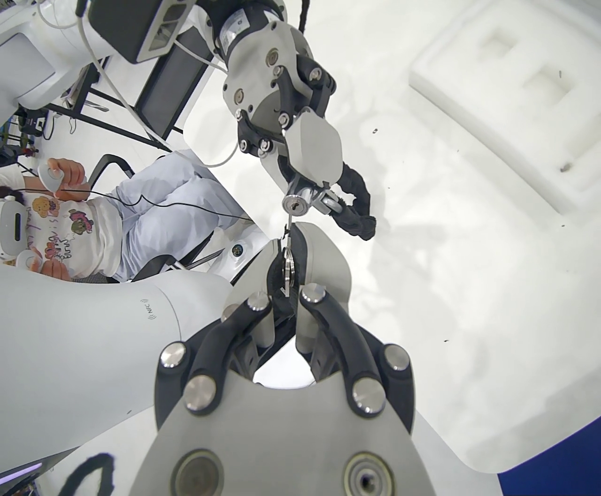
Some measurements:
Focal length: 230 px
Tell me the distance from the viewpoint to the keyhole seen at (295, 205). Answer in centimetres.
15.3 centimetres.
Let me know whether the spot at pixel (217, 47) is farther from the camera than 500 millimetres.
No.
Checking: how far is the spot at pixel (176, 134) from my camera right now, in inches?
60.7 inches.
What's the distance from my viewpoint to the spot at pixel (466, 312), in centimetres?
32.9 centimetres.
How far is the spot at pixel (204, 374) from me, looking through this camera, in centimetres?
6.2 centimetres.
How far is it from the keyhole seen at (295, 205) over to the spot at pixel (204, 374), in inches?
4.5 inches.
